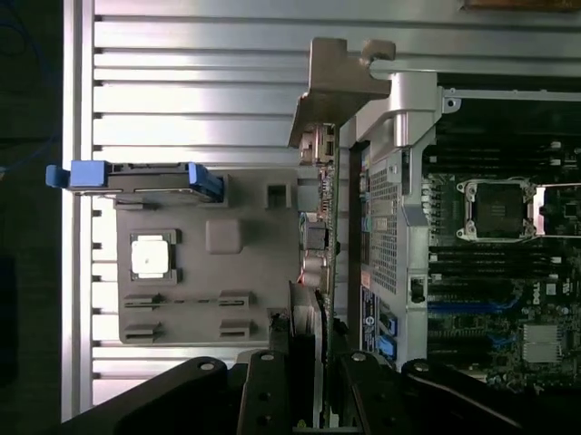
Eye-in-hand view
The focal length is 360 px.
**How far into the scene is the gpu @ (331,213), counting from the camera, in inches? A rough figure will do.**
5 inches.

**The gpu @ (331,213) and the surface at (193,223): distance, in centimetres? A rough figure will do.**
32 centimetres.

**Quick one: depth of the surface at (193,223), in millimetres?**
429 millimetres.

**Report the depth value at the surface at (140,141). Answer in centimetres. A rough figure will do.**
44 centimetres.

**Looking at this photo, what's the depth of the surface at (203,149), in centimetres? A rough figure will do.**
44 centimetres.

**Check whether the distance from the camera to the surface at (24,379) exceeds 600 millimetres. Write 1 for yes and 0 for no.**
1

